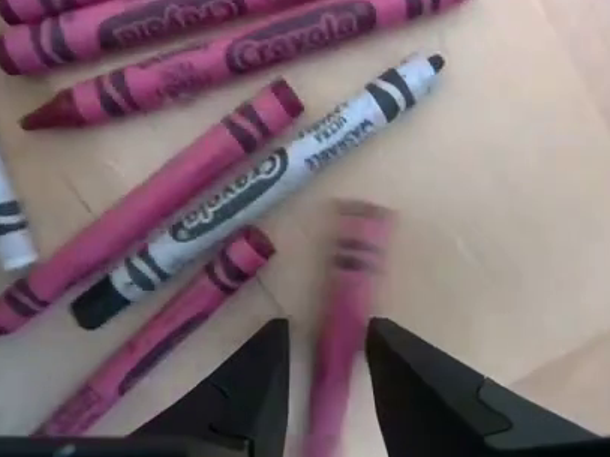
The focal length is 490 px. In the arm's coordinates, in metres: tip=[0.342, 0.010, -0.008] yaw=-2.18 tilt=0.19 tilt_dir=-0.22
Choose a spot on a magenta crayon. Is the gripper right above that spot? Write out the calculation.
Magenta crayon: pixel (264, 116)
Going straight down, the gripper lands at: (338, 335)
Gap right in the picture ≈ -0.015 m
Gap up in the picture ≈ 0.047 m
Picture right, in the arm's axes = (cos(yaw), sin(yaw)) = (cos(-2.18), sin(-2.18)) = (-0.572, -0.820)
Picture up, in the arm's axes = (-sin(yaw), cos(yaw)) = (0.820, -0.572)
Move = gap right × picture right + gap up × picture up = -0.015 × (-0.572, -0.820) + 0.047 × (0.820, -0.572) = (0.047, -0.015) m
New position = tip + move = (0.342, 0.010) + (0.047, -0.015) = (0.389, -0.005) m
Distance to move = √(0.047² + (-0.015)²) = 0.049 m
Lined up (within 0.02 m)? 0.049 ≥ 0.02, so no
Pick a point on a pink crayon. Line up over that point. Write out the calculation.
Pink crayon: pixel (248, 250)
Going straight down, the gripper lands at: (338, 335)
Gap right in the picture ≈ -0.019 m
Gap up in the picture ≈ 0.020 m
Picture right, in the arm's axes = (cos(yaw), sin(yaw)) = (cos(-2.18), sin(-2.18)) = (-0.572, -0.820)
Picture up, in the arm's axes = (-sin(yaw), cos(yaw)) = (0.820, -0.572)
Move = gap right × picture right + gap up × picture up = -0.019 × (-0.572, -0.820) + 0.020 × (0.820, -0.572) = (0.027, 0.004) m
New position = tip + move = (0.342, 0.010) + (0.027, 0.004) = (0.369, 0.014) m
Distance to move = √(0.027² + 0.004²) = 0.027 m
Lined up already (within 0.02 m)? 0.027 ≥ 0.02, so no
